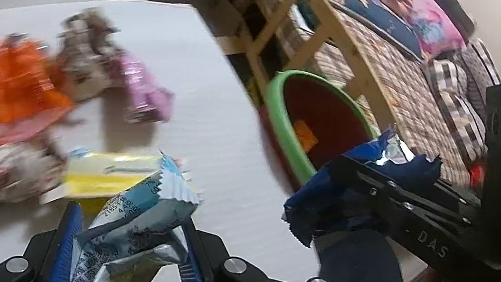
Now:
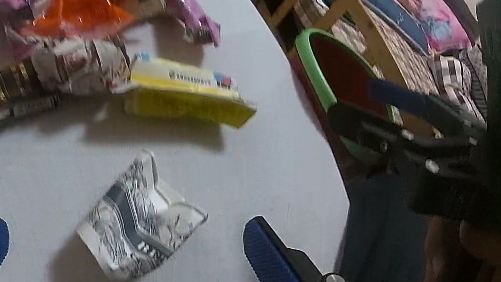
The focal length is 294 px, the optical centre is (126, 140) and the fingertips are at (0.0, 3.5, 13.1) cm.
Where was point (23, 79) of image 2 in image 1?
out of view
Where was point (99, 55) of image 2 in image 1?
[22, 169]
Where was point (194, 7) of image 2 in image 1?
[144, 77]
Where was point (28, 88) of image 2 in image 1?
out of view
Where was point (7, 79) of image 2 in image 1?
out of view
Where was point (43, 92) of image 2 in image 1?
out of view
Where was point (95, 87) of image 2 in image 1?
[27, 194]
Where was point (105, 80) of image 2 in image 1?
[34, 189]
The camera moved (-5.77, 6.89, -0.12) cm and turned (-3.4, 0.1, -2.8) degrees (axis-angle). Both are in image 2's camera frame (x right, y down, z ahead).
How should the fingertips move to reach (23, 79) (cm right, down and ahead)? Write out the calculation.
Match in image 1: out of view, so can't triangulate
Depth by eye ≈ 23.7 cm
Right of the camera ≈ -8.8 cm
Down from the camera ≈ -5.2 cm
From the fingertips = (right, down, depth) - fingertips = (-8.8, -5.2, 23.7) - (0.0, 3.5, 13.1) = (-8.8, -8.7, 10.6) cm
Is that point where the fingertips would close? no
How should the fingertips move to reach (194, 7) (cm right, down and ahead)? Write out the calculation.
Match in image 1: (144, 77)
Lens distortion: too large to triangulate
Depth by eye ≈ 30.2 cm
Right of the camera ≈ 7.7 cm
Down from the camera ≈ -15.0 cm
From the fingertips = (right, down, depth) - fingertips = (7.7, -15.0, 30.2) - (0.0, 3.5, 13.1) = (7.7, -18.5, 17.1) cm
Is that point where the fingertips would close? no
